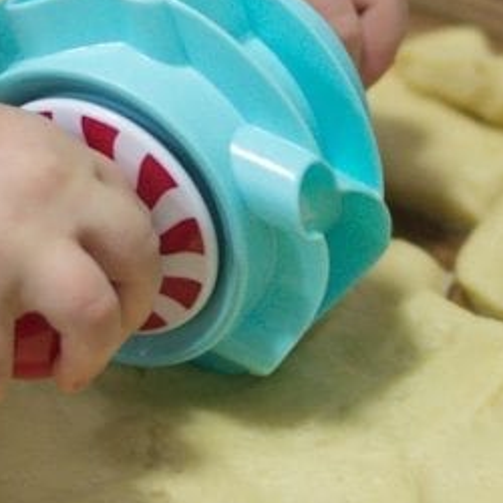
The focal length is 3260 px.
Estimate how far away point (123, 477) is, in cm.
68.9
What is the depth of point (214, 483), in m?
0.686
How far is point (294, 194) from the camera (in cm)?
64.7
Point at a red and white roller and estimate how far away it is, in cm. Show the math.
Position in the image: (157, 200)
Opposite edges: (75, 97), (206, 300)
Size in the image = sqrt((206 - 75)**2 + (300 - 97)**2) = 242 px
True size ~ 4.9 cm
Distance = focal length * true size / size in the image = 3260 * 4.9 / 242 = 66.0 cm
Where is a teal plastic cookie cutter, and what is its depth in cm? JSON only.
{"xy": [196, 129], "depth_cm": 65.6}
